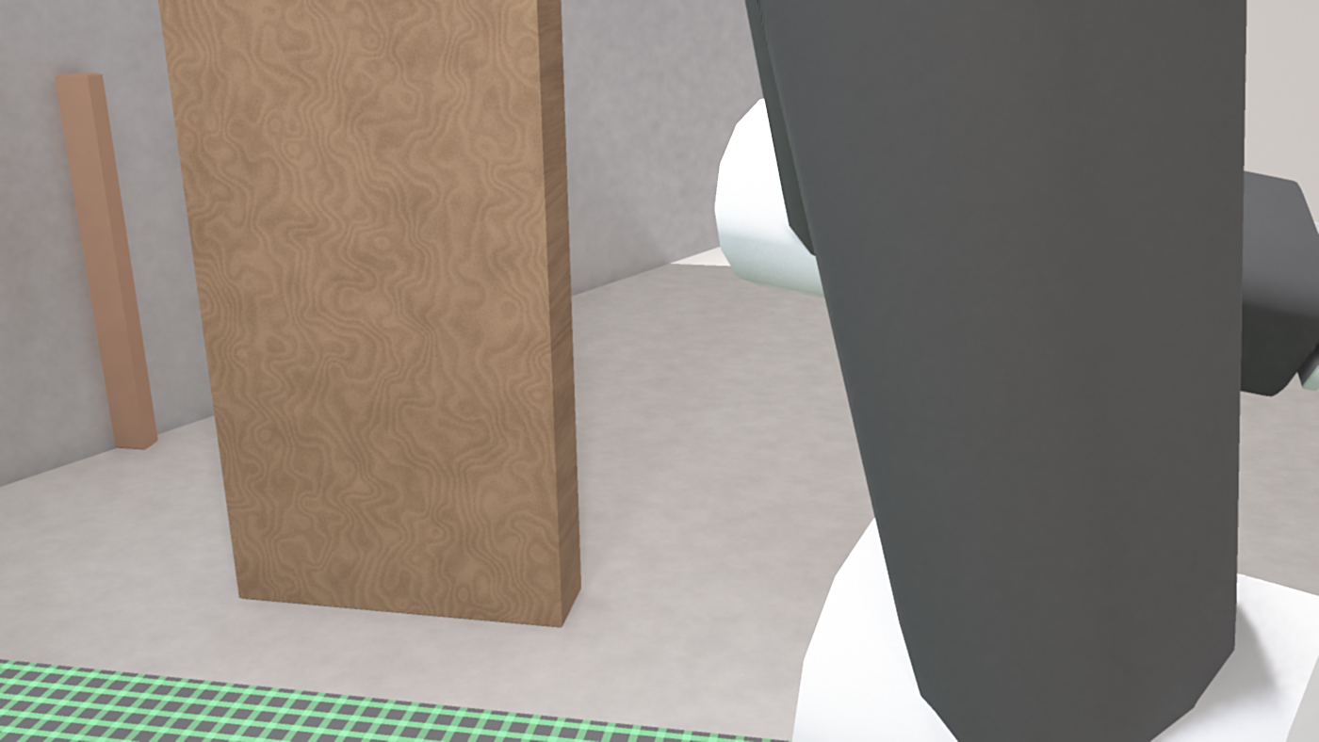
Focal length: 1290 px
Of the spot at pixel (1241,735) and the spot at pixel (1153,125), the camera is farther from the spot at pixel (1241,735).
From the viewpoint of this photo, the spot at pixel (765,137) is 19.7 inches away.
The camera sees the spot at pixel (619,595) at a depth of 89.2 inches.
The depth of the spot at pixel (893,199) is 6.3 inches.
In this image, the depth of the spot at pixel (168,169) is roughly 113.3 inches.
